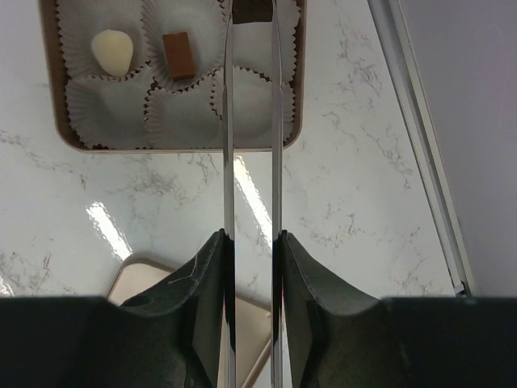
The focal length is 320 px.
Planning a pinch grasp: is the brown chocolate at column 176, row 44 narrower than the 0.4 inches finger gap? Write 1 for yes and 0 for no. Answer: 0
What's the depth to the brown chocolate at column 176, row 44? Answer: Roughly 25.5 centimetres from the viewpoint.
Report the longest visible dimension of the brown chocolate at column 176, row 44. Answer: I make the brown chocolate at column 176, row 44 about 3.5 centimetres.
